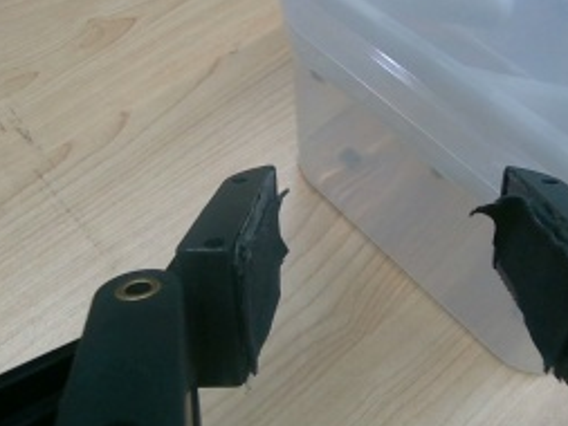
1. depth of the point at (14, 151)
275 mm
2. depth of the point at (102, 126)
282 mm
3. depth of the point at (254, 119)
280 mm
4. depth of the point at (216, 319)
83 mm
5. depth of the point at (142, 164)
268 mm
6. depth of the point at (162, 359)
64 mm
